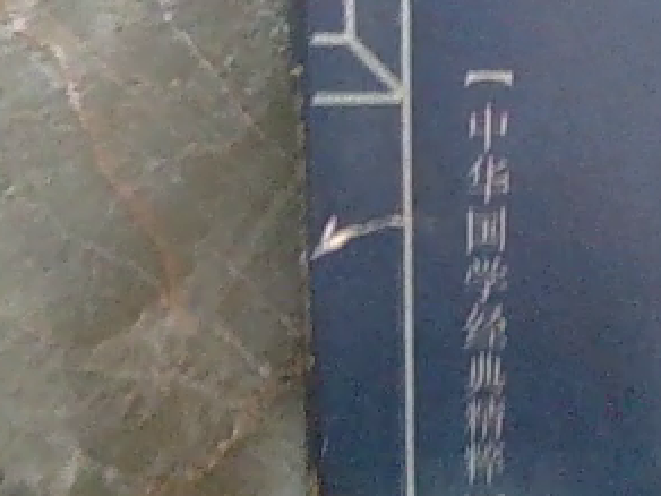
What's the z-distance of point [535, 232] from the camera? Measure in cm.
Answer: 9.1 centimeters.
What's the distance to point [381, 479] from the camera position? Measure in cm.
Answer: 9.7 centimeters.
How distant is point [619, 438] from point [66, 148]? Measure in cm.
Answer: 6.8 centimeters.
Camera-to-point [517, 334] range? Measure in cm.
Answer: 9.4 centimeters.
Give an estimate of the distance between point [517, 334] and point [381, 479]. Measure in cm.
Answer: 2.2 centimeters.
